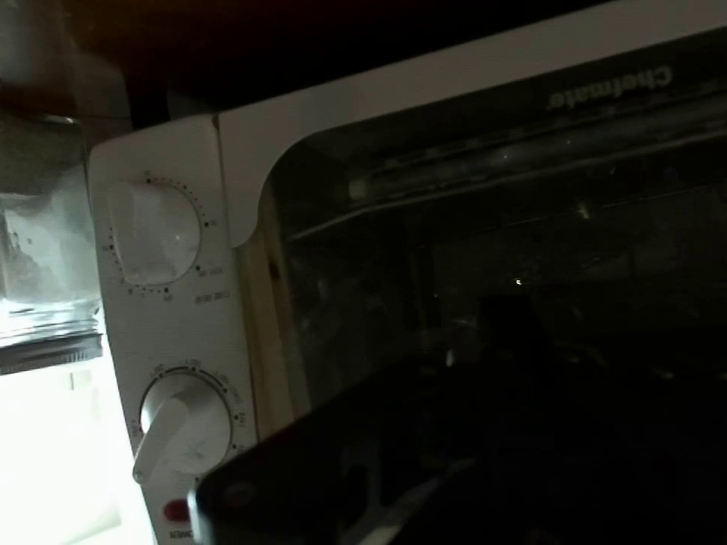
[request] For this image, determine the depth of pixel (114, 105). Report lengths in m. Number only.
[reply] 0.256
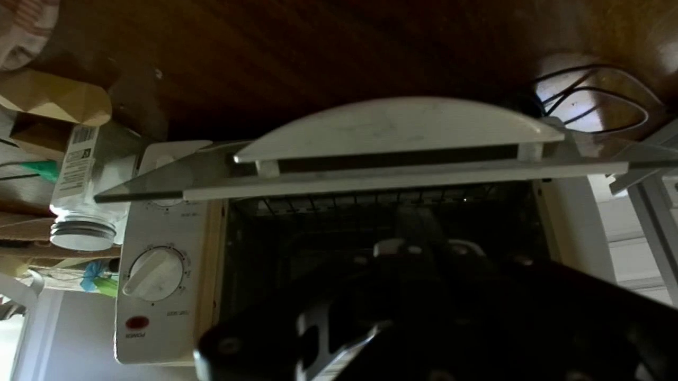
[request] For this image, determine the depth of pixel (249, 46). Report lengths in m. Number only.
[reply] 0.276
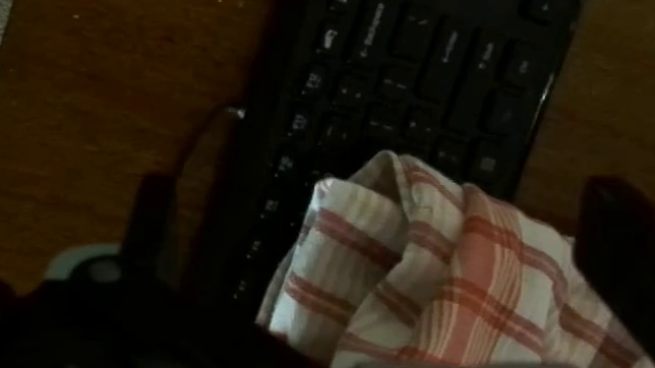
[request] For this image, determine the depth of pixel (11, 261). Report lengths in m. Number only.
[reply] 0.320
